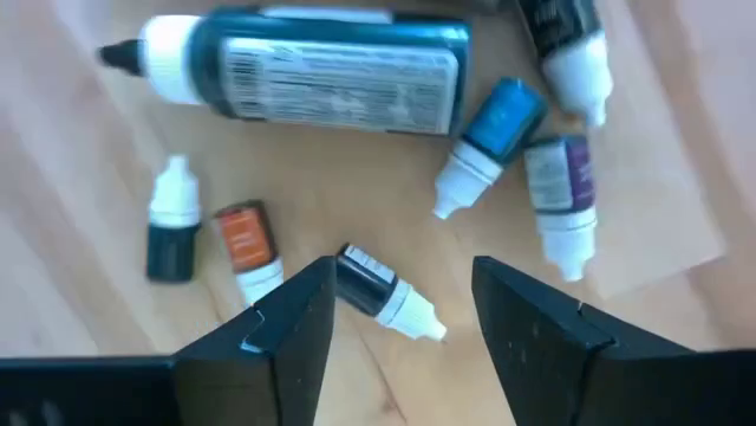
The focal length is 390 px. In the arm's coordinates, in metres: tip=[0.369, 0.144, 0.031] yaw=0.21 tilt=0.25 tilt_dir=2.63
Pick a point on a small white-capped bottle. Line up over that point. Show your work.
Small white-capped bottle: at (373, 290)
Spot straight below the gripper: (423, 243)
Offset right in the picture ~ -0.016 m
Offset up in the picture ~ -0.015 m
Picture right, in the arm's axes = (cos(yaw), sin(yaw)) = (cos(0.21), sin(0.21)) = (0.978, 0.208)
Picture up, in the arm's axes = (-sin(yaw), cos(yaw)) = (-0.208, 0.978)
Move = offset right * picture right + offset up * picture up = -0.016 * (0.978, 0.208) + (-0.015) * (-0.208, 0.978) = (-0.013, -0.018) m
Target = tip + move = (0.369, 0.144) + (-0.013, -0.018) = (0.356, 0.126) m
Length of the move = sqrt((-0.013)**2 + (-0.018)**2) = 0.022 m
Already lined up (within 0.02 m)? 0.022 >= 0.02, so no
